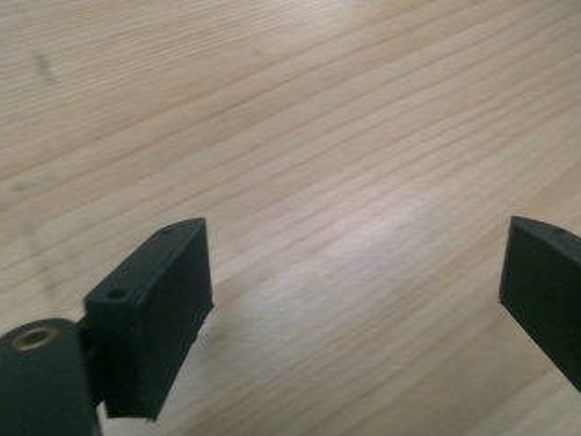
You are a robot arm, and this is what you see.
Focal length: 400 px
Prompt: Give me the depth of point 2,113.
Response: 0.154m

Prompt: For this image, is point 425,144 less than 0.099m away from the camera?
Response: no

